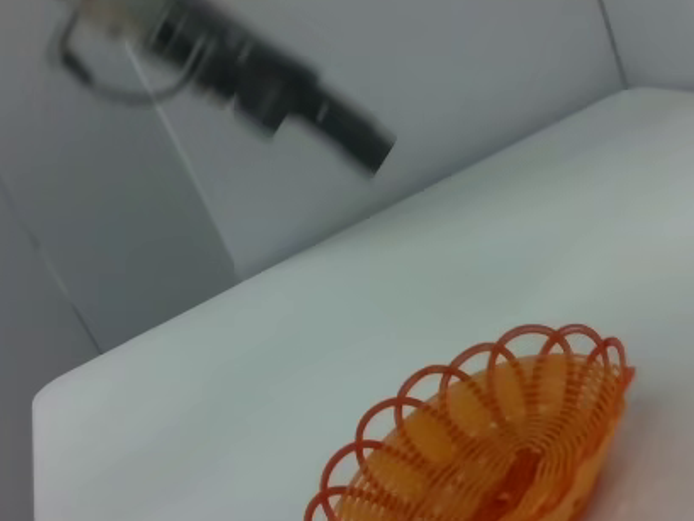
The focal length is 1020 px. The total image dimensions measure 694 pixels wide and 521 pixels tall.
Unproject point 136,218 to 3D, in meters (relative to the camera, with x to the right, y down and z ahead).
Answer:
(-0.254, -0.051, 1.247)

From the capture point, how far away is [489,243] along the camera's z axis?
29.39 inches

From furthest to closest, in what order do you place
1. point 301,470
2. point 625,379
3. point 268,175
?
point 268,175
point 301,470
point 625,379

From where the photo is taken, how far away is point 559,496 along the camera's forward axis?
37.8 centimetres

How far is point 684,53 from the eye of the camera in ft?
2.80

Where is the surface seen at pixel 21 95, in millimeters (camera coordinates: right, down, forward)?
(-367, -185, 1176)

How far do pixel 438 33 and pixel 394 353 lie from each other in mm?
366

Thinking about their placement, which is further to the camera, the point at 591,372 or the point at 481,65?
the point at 481,65

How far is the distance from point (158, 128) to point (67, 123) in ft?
0.34

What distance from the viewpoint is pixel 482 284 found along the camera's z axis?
68.7cm

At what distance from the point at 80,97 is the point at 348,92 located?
1.411 feet

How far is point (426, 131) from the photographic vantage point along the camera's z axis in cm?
92.4

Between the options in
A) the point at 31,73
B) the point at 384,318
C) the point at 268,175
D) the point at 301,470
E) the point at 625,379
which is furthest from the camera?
the point at 31,73

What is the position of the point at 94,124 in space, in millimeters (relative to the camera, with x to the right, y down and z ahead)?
(-293, -157, 1205)

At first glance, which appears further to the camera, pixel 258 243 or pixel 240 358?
pixel 258 243

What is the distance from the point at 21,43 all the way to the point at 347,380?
27.91 inches

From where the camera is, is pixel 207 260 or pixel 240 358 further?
pixel 207 260

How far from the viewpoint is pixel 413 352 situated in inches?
25.08

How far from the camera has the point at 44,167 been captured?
1.20 m

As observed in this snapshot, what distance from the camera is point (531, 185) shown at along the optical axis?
819 millimetres

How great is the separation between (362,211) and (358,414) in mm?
359

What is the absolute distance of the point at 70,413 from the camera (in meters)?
0.79

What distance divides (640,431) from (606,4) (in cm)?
56.1
